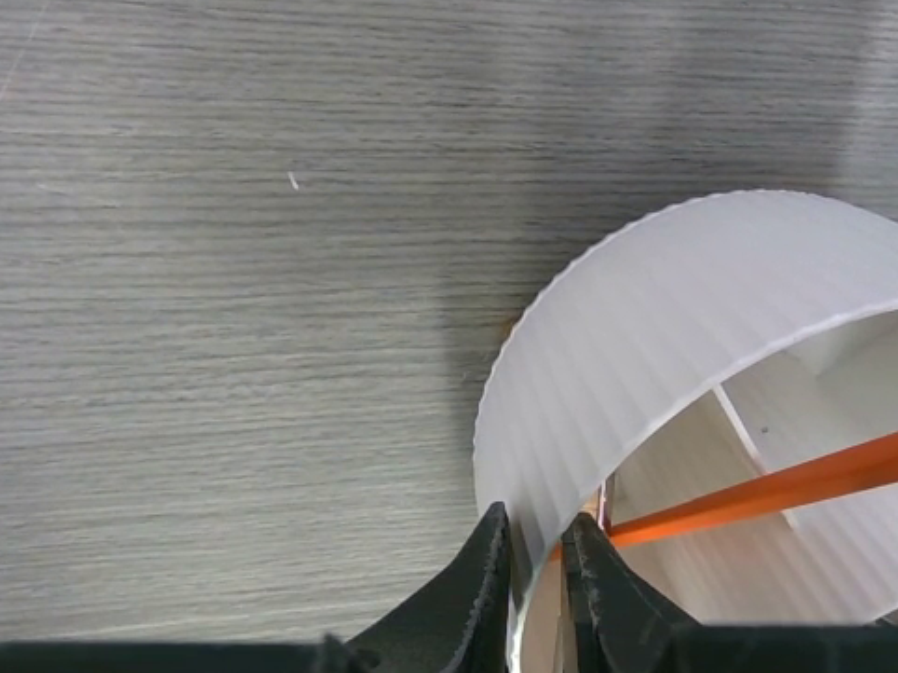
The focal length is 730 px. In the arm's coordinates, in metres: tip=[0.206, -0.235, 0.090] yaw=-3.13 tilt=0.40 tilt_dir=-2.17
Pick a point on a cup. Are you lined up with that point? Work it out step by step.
Cup: pixel (703, 321)
Going straight down, the gripper lands at: (540, 524)
Offset right in the picture ≈ 0.029 m
Offset up in the picture ≈ 0.042 m
Picture right, in the arm's axes = (cos(yaw), sin(yaw)) = (cos(-3.13), sin(-3.13)) = (-1.000, -0.012)
Picture up, in the arm's axes = (-sin(yaw), cos(yaw)) = (0.012, -1.000)
Move = offset right × picture right + offset up × picture up = 0.029 × (-1.000, -0.012) + 0.042 × (0.012, -1.000) = (-0.028, -0.042) m
Target = tip + move = (0.206, -0.235) + (-0.028, -0.042) = (0.178, -0.277) m
Length of the move = √((-0.028)² + (-0.042)²) = 0.050 m
Lined up (within 0.02 m)? 0.050 ≥ 0.02, so no
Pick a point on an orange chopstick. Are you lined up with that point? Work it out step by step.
Orange chopstick: pixel (893, 457)
Going straight down, the gripper lands at: (540, 524)
Offset right in the picture ≈ 0.044 m
Offset up in the picture ≈ 0.034 m
Picture right, in the arm's axes = (cos(yaw), sin(yaw)) = (cos(-3.13), sin(-3.13)) = (-1.000, -0.012)
Picture up, in the arm's axes = (-sin(yaw), cos(yaw)) = (0.012, -1.000)
Move = offset right × picture right + offset up × picture up = 0.044 × (-1.000, -0.012) + 0.034 × (0.012, -1.000) = (-0.044, -0.035) m
Target = tip + move = (0.206, -0.235) + (-0.044, -0.035) = (0.162, -0.270) m
Length of the move = √((-0.044)² + (-0.035)²) = 0.056 m
Lined up (within 0.02 m)? 0.056 ≥ 0.02, so no
